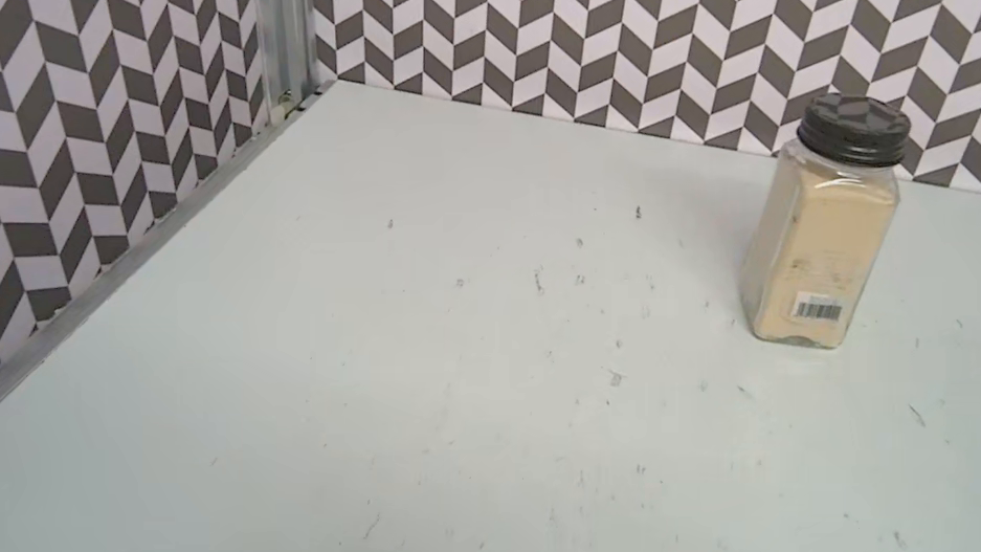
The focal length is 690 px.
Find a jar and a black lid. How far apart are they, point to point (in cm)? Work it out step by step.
Jar: pixel (832, 198), depth ~ 29.4 cm
Black lid: pixel (853, 128), depth ~ 28.7 cm
Gap in the image plane ~ 2.7 cm
Depth gap = 29.4 - 28.7 = 0.7 cm
Straight-line distance = sqrt(gap in the image plane**2 + depth gap**2) = sqrt(2.7**2 + 0.7**2) = 2.8 cm
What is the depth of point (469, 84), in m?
0.555
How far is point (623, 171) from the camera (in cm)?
45.4
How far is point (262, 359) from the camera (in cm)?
31.5
